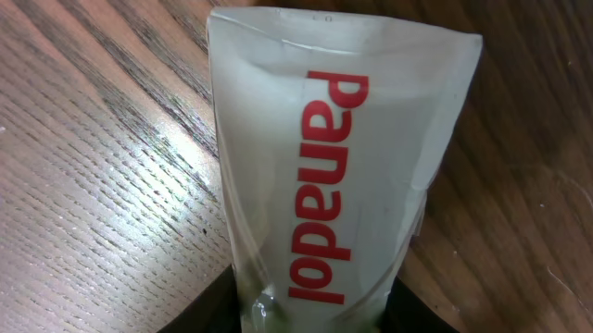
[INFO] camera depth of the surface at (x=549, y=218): 0.107 meters
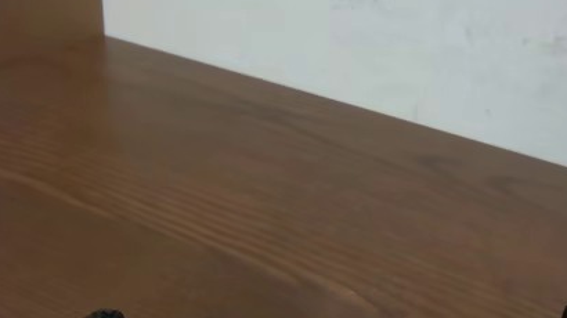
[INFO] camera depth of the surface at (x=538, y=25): 0.490 meters
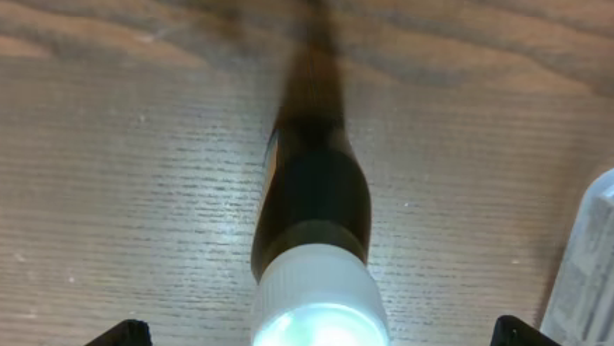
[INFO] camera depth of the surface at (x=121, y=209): 0.202 meters
